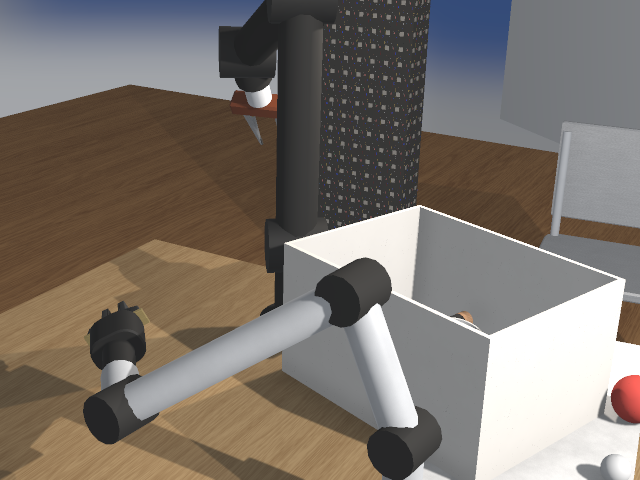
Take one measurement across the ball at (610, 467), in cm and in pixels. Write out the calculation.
Real size ≈ 3.8 cm
Opposite edges: (600, 467), (630, 467)
Size in the image = 630 - 600 = 30 px
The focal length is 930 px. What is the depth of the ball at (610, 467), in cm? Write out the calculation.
Depth = focal length · real size / size in the image = 930 · 3.8 / 30 = 117.8 cm
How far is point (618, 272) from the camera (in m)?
2.873
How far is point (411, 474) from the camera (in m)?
1.071
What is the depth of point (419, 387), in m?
1.258
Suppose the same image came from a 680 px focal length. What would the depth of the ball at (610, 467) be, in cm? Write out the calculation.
Depth = focal length · real size / size in the image = 680 · 3.8 / 30 = 86.1 cm
